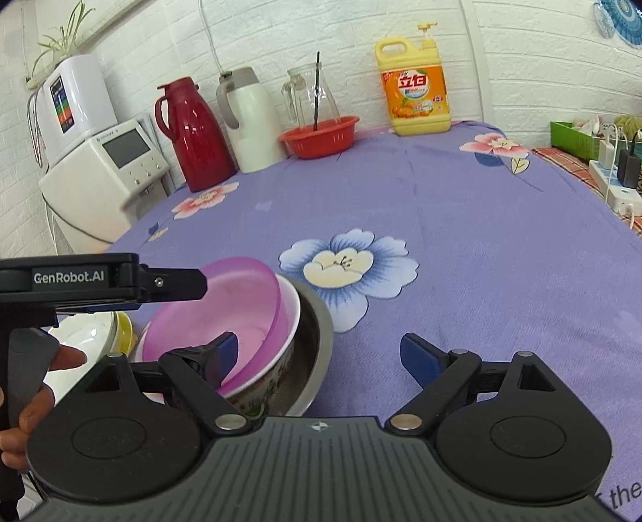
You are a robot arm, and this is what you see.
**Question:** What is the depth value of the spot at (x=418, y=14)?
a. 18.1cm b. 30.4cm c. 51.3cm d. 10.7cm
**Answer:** c

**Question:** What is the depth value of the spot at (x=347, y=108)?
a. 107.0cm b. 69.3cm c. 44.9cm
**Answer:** b

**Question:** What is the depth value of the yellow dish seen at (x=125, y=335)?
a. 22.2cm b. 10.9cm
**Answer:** a

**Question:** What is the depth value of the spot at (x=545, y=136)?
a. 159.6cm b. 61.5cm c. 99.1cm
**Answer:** b

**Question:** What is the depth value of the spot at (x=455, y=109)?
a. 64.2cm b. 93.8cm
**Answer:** a

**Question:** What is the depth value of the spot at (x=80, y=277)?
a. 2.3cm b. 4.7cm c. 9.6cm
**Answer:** c

